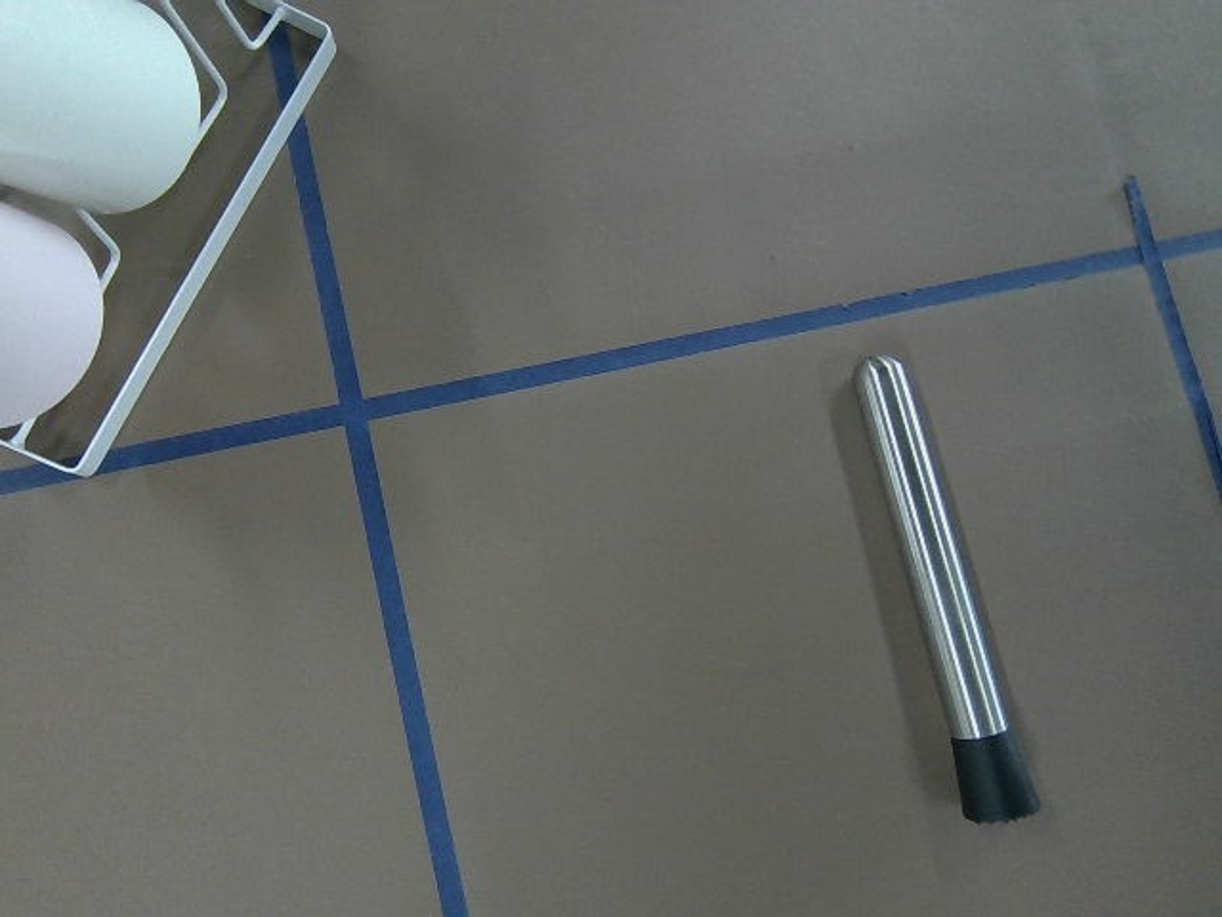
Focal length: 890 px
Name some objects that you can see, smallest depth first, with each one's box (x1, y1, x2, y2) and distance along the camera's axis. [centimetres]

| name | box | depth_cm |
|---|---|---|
| white cylinder | [0, 0, 200, 212] | 27.3 |
| white cylinder | [0, 204, 103, 428] | 27.5 |
| silver metal tube | [855, 355, 1008, 739] | 39.4 |

